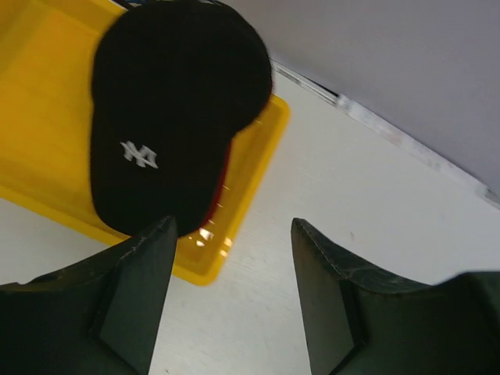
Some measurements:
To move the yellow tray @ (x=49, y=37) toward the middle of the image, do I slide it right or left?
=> right
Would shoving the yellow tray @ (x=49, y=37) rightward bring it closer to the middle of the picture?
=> yes
